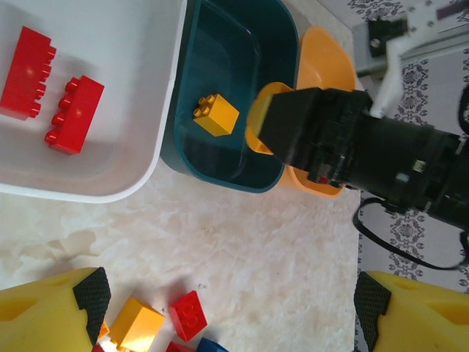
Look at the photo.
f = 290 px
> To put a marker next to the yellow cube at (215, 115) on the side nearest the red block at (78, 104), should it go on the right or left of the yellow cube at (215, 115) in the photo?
left
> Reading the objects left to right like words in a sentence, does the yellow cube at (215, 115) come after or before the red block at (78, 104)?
after
